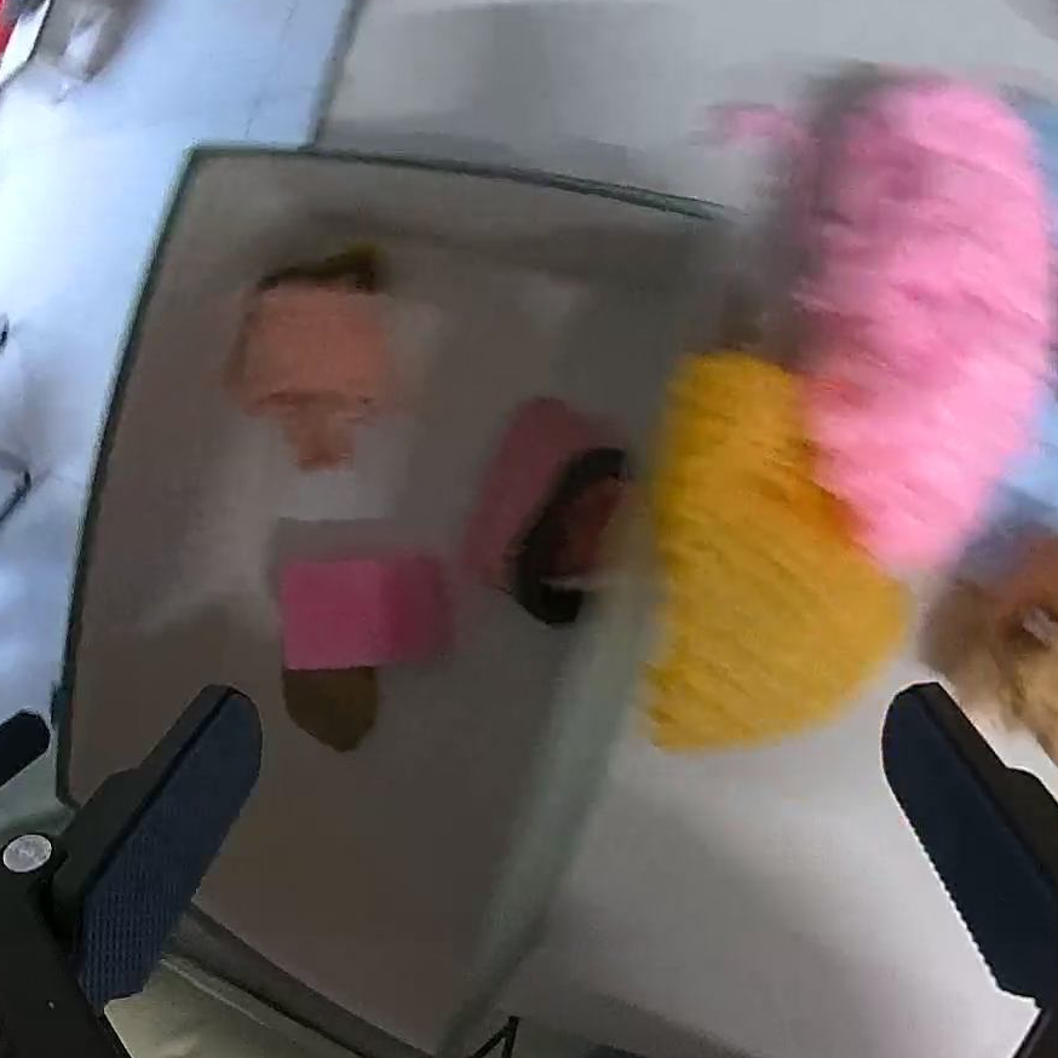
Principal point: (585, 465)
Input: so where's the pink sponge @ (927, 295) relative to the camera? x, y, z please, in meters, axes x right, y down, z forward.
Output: 0.098, -0.051, 0.183
